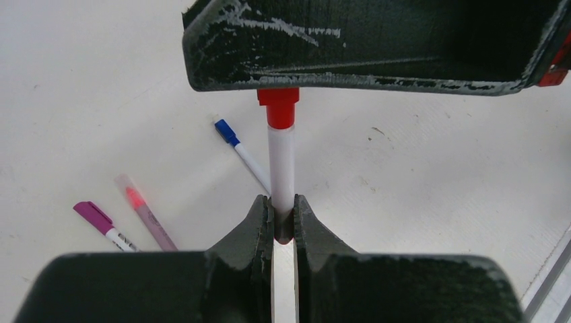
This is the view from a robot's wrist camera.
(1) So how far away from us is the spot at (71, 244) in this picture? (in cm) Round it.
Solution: Approximately 27 cm
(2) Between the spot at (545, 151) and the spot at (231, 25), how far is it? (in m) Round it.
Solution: Approximately 0.45 m
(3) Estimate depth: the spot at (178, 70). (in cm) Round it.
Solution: Approximately 34 cm
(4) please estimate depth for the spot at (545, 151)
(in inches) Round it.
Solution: Approximately 14 in
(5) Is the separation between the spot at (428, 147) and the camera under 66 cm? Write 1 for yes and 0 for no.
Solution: 1
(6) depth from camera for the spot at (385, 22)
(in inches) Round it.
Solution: Approximately 3 in
